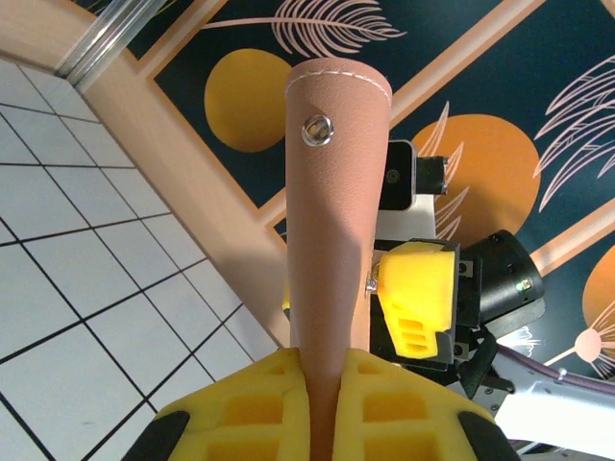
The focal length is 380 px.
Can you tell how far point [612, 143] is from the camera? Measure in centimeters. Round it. 59
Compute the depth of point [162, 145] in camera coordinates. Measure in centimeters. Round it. 71
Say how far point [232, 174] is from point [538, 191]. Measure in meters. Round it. 0.52
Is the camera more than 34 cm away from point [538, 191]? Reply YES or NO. YES
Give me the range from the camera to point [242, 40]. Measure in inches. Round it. 26
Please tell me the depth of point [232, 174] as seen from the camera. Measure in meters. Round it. 0.70
